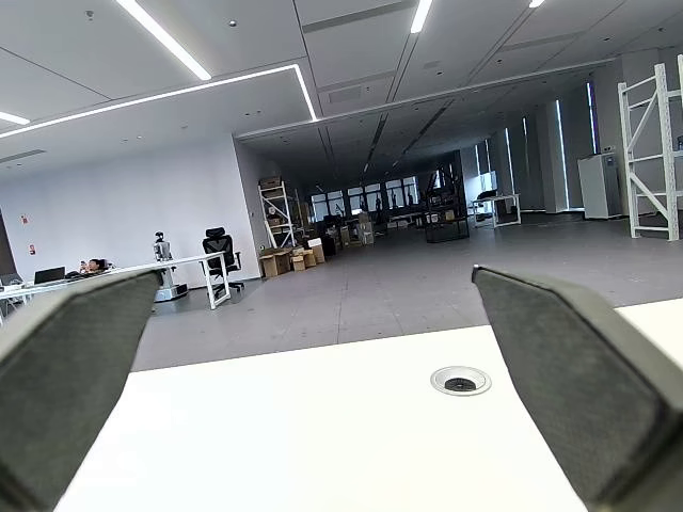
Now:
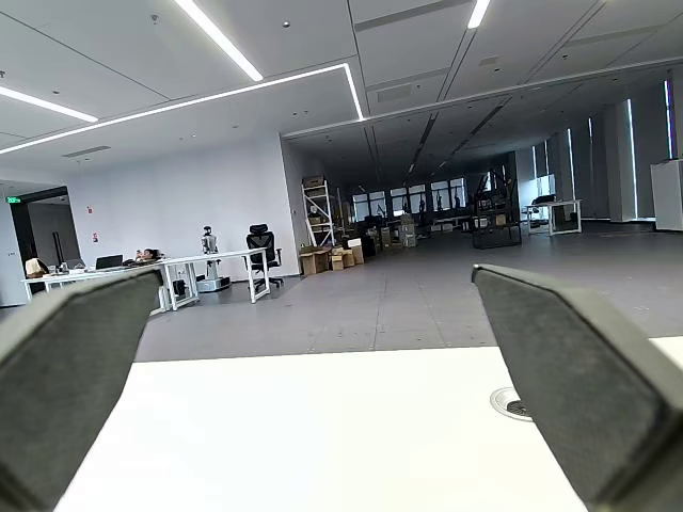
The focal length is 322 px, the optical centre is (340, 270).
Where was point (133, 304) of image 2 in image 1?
on the gripper
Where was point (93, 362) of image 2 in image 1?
on the gripper
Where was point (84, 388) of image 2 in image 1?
on the gripper
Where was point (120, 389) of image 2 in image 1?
on the gripper
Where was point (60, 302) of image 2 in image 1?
on the gripper
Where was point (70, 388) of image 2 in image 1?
on the gripper
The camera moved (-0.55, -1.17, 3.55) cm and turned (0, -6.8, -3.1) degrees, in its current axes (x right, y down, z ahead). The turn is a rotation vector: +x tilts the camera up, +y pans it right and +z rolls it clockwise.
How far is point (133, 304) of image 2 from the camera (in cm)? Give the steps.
Same point in image 1: it moves with the camera, so can't triangulate
Depth by eye ≈ 8.2 cm
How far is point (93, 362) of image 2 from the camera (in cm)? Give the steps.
Same point in image 1: it moves with the camera, so can't triangulate
Depth by eye ≈ 6.6 cm
